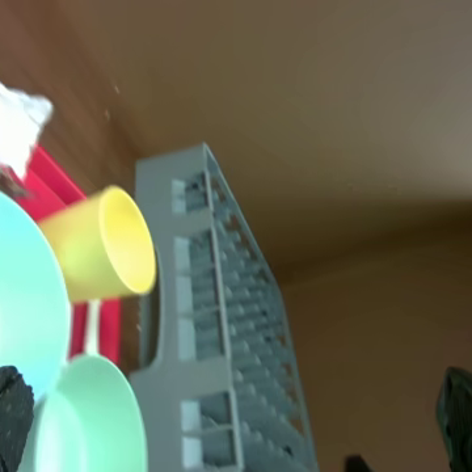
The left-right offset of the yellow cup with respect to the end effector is 8.4 cm to the left.
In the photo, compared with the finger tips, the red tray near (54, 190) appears higher.
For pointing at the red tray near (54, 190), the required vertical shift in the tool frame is down.
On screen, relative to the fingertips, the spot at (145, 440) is lower.
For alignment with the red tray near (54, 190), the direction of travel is left.
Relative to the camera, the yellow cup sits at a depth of 26.4 cm.
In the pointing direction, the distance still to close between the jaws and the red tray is 28.0 cm.
